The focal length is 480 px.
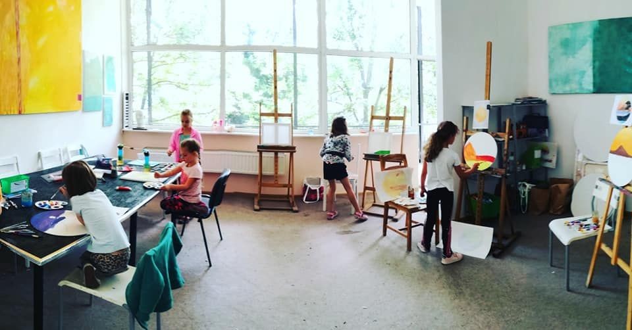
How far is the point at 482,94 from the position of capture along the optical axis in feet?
17.7

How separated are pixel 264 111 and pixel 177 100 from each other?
1249 mm

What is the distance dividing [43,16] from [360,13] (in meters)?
3.89

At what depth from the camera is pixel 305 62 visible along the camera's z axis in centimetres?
661

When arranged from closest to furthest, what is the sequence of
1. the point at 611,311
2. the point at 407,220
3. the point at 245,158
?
the point at 611,311, the point at 407,220, the point at 245,158

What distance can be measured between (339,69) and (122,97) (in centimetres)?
301

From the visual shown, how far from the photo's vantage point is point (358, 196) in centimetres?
656

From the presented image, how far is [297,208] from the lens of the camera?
5809 millimetres

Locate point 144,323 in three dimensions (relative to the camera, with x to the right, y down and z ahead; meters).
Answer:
(-0.82, 0.76, 2.28)

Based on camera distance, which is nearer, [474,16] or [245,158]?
[474,16]

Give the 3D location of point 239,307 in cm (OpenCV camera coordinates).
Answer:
(-52, 96, 322)

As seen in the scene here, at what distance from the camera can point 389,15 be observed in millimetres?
6750

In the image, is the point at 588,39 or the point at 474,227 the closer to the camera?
the point at 474,227

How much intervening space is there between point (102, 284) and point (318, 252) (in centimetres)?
214

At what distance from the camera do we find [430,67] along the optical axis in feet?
23.2

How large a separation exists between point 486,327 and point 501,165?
3053mm

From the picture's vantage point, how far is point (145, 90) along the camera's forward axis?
6.72 m

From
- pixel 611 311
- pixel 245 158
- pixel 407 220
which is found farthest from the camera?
pixel 245 158

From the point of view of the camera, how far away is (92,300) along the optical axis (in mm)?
3219

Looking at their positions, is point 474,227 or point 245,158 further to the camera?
point 245,158

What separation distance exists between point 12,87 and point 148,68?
2501 mm

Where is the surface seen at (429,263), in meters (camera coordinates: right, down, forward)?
(0.97, 0.84, 4.05)

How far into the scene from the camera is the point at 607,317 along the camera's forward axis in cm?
309
